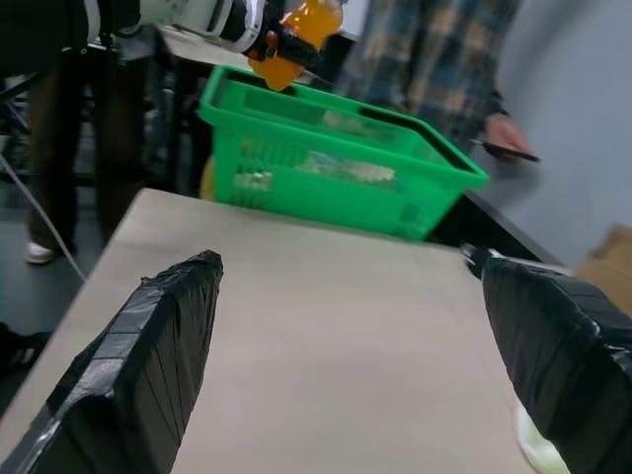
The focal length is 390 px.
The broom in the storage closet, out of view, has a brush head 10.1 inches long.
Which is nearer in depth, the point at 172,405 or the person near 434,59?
the point at 172,405

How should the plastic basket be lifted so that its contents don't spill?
Keep it level, holding both ends.

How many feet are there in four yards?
There are 12 feet in four yards.

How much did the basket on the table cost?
The photo can't tell us what the basket cost.

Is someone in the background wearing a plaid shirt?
Yes, someone in the background is wearing a plaid shirt.

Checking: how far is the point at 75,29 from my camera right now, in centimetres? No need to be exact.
27 cm

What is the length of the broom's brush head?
10.1 inches

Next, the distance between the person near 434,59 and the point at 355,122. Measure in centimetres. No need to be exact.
27 cm

